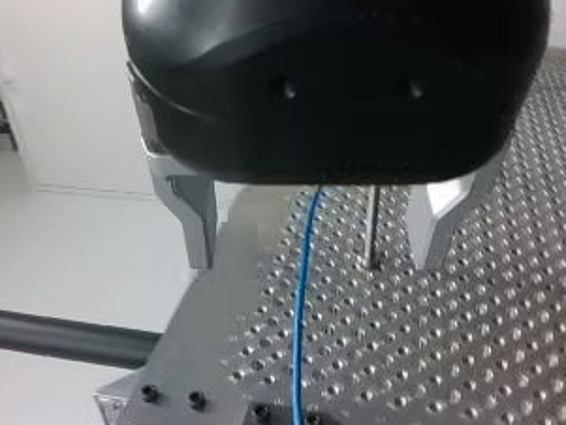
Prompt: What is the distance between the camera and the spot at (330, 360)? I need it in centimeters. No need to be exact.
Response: Approx. 37 centimeters.

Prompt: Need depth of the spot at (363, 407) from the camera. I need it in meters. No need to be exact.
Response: Approx. 0.34 meters.

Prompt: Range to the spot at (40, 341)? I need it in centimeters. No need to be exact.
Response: Approx. 44 centimeters.

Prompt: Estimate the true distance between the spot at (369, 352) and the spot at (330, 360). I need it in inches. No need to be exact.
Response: Approx. 1 inch.

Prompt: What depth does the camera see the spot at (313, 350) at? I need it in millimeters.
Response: Approx. 377 millimeters.

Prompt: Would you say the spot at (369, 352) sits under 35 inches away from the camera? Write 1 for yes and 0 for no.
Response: 1

